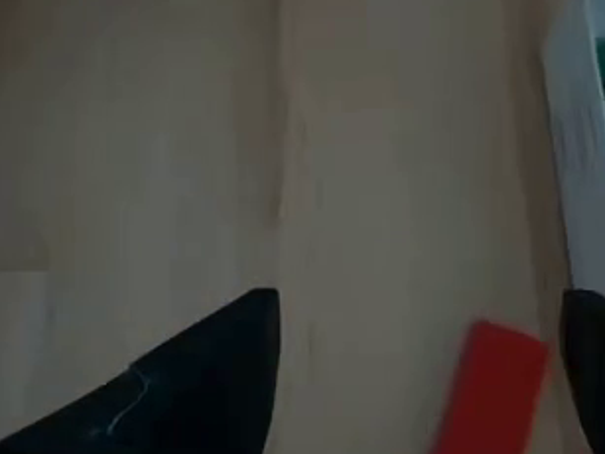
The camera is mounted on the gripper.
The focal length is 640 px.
> Relative to the camera, is the spot at pixel 99,46 farther off than the spot at pixel 48,374?
a: Yes
b: No
a
> distance from the spot at pixel 493,385 to the spot at pixel 99,46?
a: 23.0 cm
b: 33.6 cm
a
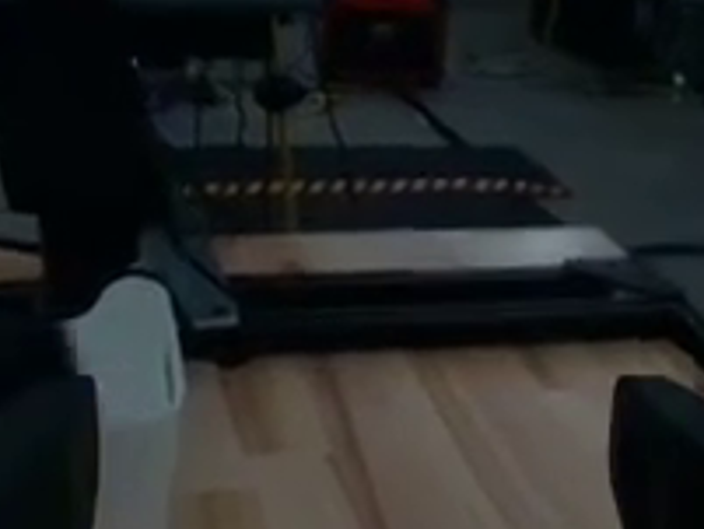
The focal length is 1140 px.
> Relative to the camera, is the spot at pixel 646,148 farther off than the spot at pixel 632,485?
a: No
b: Yes
b
> distance from the spot at pixel 246,446 to the spot at pixel 646,148?
a: 1465.6 cm
b: 350.6 cm
c: 716.8 cm
b
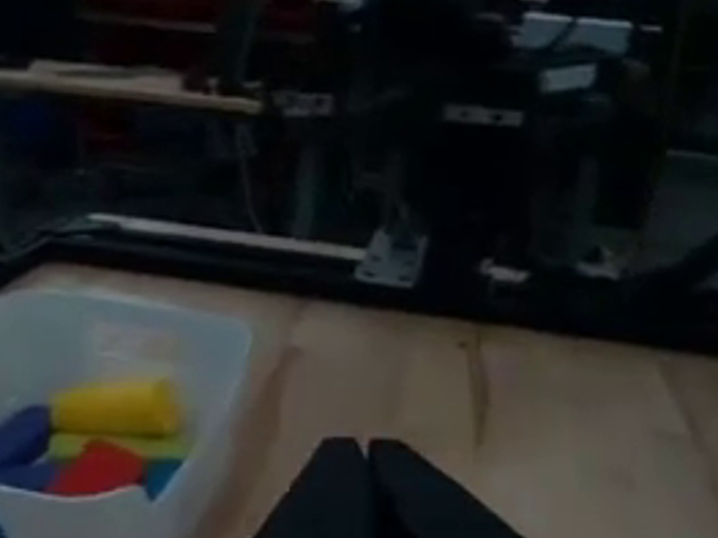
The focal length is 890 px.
> Relative to the camera, is the spot at pixel 170,28 farther off than the spot at pixel 369,416?
a: Yes
b: No
a
> distance from the spot at pixel 45,77 to the spot at pixel 170,28?
a: 170.8 cm
b: 110.0 cm
c: 70.9 cm
c
